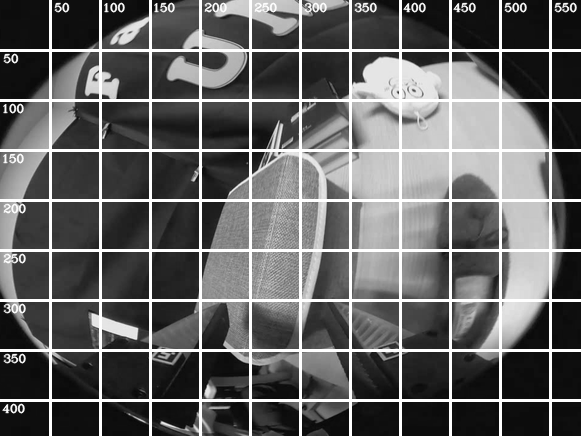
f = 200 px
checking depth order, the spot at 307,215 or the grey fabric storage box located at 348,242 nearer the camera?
spot at 307,215
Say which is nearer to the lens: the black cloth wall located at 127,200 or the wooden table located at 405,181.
wooden table
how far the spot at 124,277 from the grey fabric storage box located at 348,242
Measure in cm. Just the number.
104.6
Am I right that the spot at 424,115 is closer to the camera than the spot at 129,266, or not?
yes
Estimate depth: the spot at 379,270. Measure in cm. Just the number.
26.4
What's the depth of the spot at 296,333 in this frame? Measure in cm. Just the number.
14.9
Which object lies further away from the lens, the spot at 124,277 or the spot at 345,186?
spot at 124,277
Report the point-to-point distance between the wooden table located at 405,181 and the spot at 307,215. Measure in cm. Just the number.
20.8
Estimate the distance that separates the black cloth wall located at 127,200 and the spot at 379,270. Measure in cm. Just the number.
113.0
